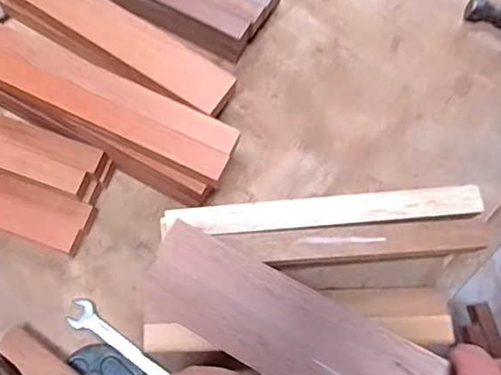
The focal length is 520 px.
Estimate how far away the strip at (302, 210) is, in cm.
54.6
